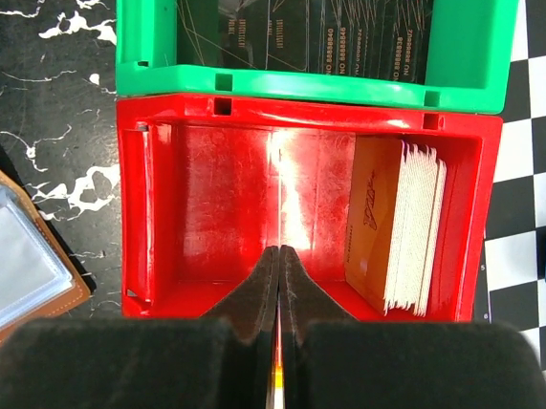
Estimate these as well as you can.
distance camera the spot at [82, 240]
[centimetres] Approximately 23.6 centimetres
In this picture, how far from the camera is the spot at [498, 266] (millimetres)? Approximately 241 millimetres
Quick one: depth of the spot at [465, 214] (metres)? Approximately 0.178 metres
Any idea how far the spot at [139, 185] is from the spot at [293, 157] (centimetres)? Approximately 9.3 centimetres
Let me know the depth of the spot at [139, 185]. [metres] Approximately 0.193 metres
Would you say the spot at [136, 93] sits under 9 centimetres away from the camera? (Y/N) N
